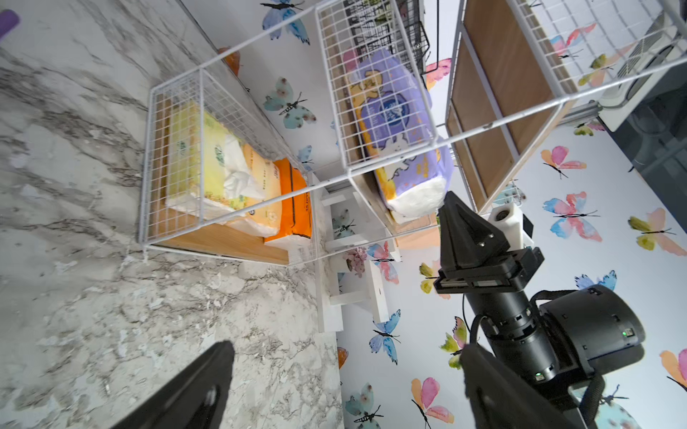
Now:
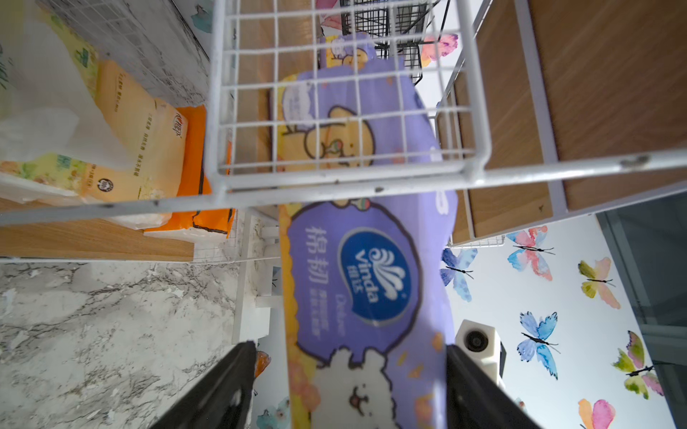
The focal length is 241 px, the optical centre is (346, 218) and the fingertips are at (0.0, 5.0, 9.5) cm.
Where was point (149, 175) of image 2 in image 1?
[267, 203]
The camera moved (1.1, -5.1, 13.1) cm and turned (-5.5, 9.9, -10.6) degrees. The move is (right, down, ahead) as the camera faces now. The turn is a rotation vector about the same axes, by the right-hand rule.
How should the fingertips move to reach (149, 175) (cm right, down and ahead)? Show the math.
Match in image 1: (267, 203)
Lens distortion: small
Without the rotation = (267, 203) rotated by (5.5, -9.9, 10.6) degrees = (223, 158)
Shift in x = 223 - 149 = 74 px
Pixels from centre = 223 - 346 = -123 px
Depth = (focal length * move right - pixels from centre * move ahead) / shift = (241 * 1.1 - (-123) * 13.1) / 74 = (265.1 - (-1611.3)) / 74 = 1876.4 / 74 = 25.4 cm
Right of the camera: about -20.8 cm
Down from the camera: about -4.3 cm
From the fingertips = (right, down, depth) - fingertips = (-20.8, -4.3, 25.4) - (0.0, 5.0, 9.5) = (-20.8, -9.3, 15.9) cm
Between the fingers? no
